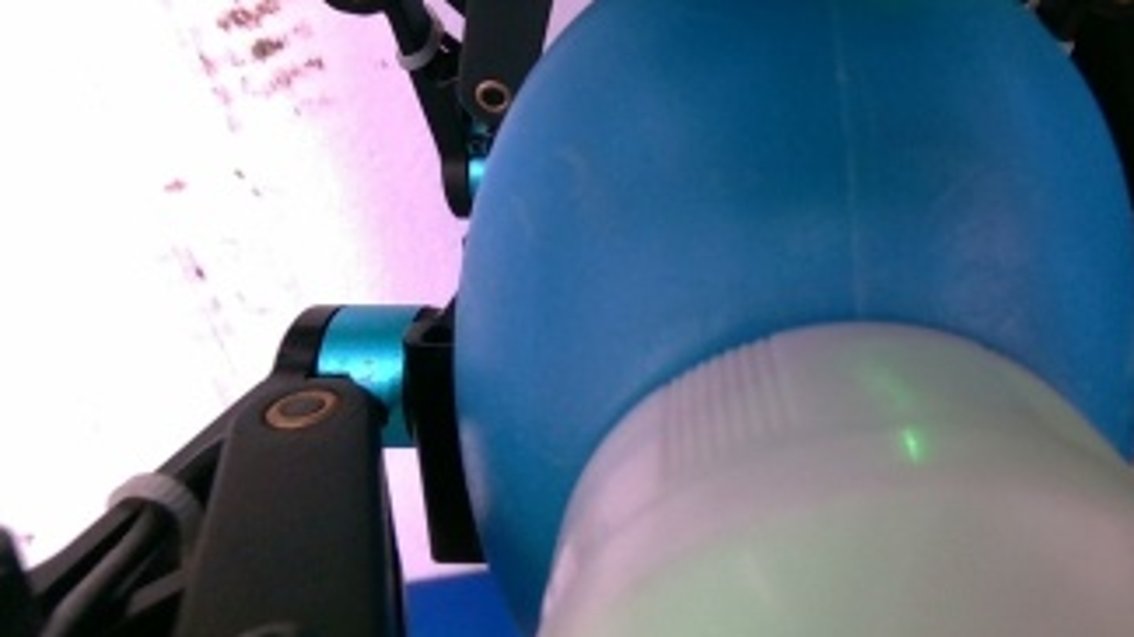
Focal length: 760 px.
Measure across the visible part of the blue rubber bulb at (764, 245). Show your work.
Actual size ≈ 7.8 cm
Edges: (459, 337), (1110, 143)
Size in pixels = √((1110 − 459)² + (337 − 143)²) = 679 px
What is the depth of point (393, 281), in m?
0.270
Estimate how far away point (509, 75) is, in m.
0.105
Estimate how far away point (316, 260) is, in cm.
26.7
